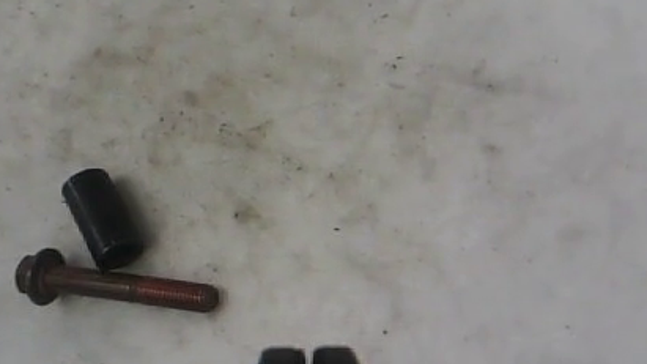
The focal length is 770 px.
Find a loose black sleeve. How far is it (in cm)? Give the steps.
Pixel: (99, 216)
Opposite edges: (82, 170), (127, 264)
Span in pixels = √((127 − 82)² + (264 − 170)²) = 104 px
Physical span ≈ 3.8 cm
Distance = focal length × physical span ÷ span in pixels = 770 × 3.8 ÷ 104 = 28.1 cm
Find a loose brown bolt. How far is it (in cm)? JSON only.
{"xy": [115, 287], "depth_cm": 26.6}
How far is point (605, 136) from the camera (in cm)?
23.0
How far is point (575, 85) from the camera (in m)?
0.237
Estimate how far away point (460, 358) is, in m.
0.229
